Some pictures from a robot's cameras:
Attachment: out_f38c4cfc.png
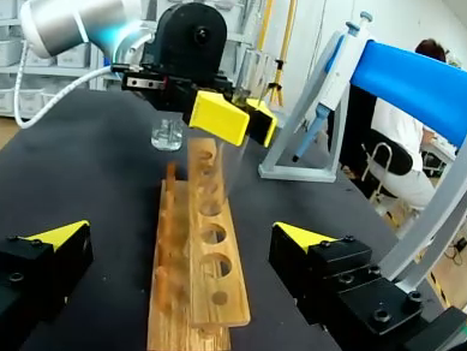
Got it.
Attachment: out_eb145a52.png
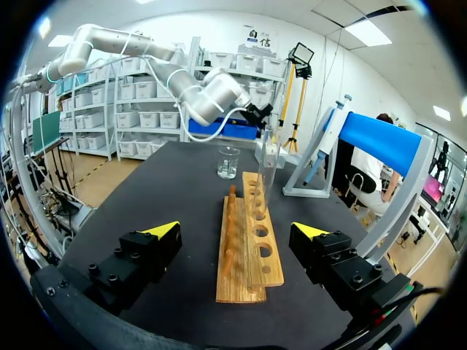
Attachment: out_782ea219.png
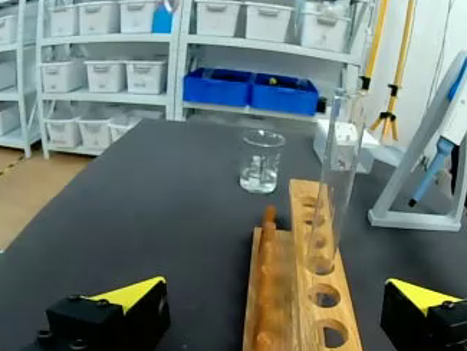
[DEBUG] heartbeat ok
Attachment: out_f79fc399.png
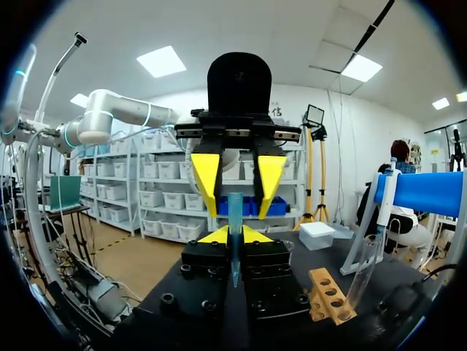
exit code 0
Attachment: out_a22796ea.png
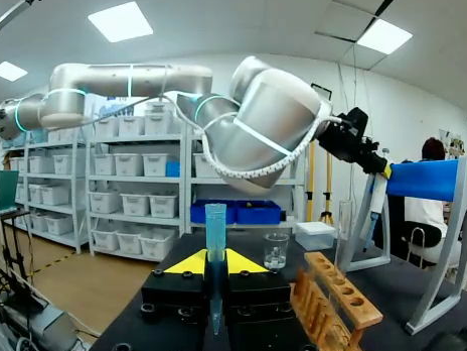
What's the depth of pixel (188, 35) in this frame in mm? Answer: 2102
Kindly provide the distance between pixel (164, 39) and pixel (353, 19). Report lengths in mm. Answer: 2251
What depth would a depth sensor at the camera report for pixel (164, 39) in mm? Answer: 2145
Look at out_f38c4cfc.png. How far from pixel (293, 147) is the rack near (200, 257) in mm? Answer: 471
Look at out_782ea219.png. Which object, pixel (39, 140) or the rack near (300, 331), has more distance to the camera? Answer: pixel (39, 140)
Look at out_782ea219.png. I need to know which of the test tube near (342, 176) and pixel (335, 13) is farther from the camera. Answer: pixel (335, 13)
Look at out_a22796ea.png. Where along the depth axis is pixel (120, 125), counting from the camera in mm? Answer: 2039
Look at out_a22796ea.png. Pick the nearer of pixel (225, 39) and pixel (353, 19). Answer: pixel (353, 19)
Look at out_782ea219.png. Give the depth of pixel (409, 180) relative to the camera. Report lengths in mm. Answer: 548
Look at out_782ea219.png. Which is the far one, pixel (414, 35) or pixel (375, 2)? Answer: pixel (414, 35)
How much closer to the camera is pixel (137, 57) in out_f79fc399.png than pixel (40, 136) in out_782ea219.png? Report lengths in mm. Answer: 958
